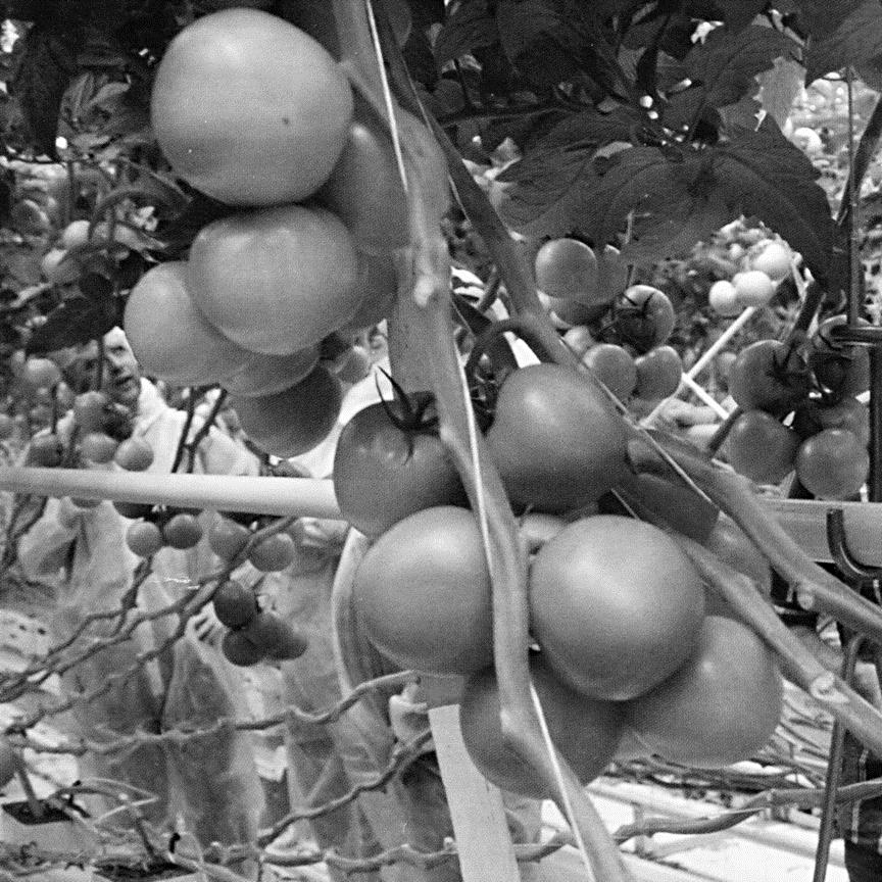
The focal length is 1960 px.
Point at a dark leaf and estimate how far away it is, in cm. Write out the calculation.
Location: (778, 191)
Endpoints: (733, 134), (831, 260)
Size in the image = √((831 − 733)² + (260 − 134)²) = 160 px
True size ≈ 9.1 cm
Depth = focal length × true size ÷ size in the image = 1960 × 9.1 ÷ 160 = 111.5 cm
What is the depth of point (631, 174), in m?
1.163
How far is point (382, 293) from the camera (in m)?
0.918
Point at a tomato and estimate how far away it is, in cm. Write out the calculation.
Location: (250, 109)
Endpoints: (168, 46), (330, 173)
Size in the image = √((330 − 168)² + (173 − 46)²) = 206 px
True size ≈ 8.5 cm
Depth = focal length × true size ÷ size in the image = 1960 × 8.5 ÷ 206 = 80.9 cm
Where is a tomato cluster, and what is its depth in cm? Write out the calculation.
Location: (272, 226)
Endpoints: (262, 11), (278, 455)
Size in the image = √((278 − 262)² + (455 − 11)²) = 444 px
True size ≈ 18.9 cm
Depth = focal length × true size ÷ size in the image = 1960 × 18.9 ÷ 444 = 83.4 cm
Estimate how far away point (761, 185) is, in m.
1.120
